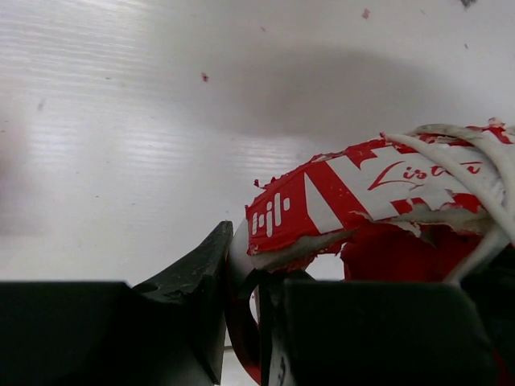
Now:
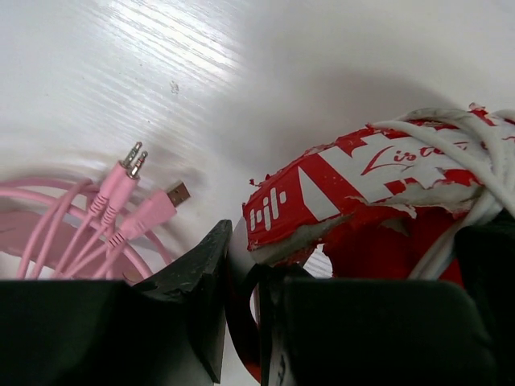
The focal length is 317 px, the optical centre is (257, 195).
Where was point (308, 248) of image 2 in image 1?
on the gripper
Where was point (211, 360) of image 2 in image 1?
on the gripper
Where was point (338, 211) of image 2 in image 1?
moved
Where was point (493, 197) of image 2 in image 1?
moved
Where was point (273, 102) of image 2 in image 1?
out of view
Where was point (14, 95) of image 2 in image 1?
out of view
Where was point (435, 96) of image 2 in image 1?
out of view
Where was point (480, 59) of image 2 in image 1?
out of view
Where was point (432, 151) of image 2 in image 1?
moved
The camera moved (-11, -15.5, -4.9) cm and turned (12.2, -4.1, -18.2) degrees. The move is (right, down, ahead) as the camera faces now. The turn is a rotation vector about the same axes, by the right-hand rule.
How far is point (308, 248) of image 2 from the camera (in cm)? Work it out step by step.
Same point in image 1: it moves with the camera, so can't triangulate
Estimated depth ~ 8.4 cm
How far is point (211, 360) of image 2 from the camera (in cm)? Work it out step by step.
Same point in image 1: it moves with the camera, so can't triangulate
Estimated depth ~ 8.5 cm
